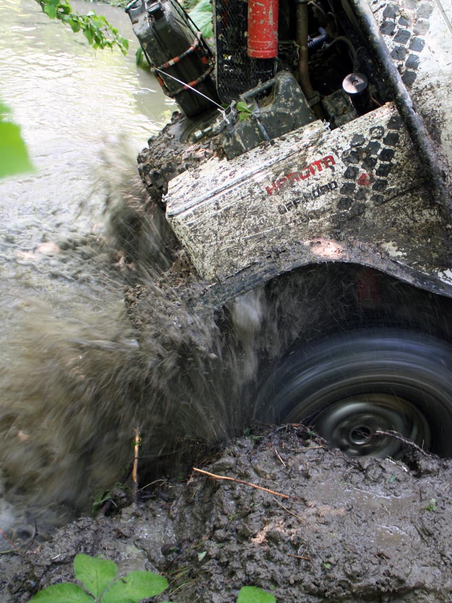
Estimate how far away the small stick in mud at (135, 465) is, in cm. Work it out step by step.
Edges: (137, 429), (134, 502)
Real span ≈ 33.3 cm
Span in the image = √((137 - 134)² + (502 - 429)²) = 73 px
Focal length ≈ 600 px
Distance = focal length × real span / span in the image = 600 × 33.3 / 73 = 273.7 cm
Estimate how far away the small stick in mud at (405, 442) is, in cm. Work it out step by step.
Edges: (380, 430), (426, 456)
Real span ≈ 25.1 cm
Span in the image = √((426 - 380)² + (456 - 430)²) = 53 px
Distance = focal length × real span / span in the image = 600 × 25.1 / 53 = 284.2 cm
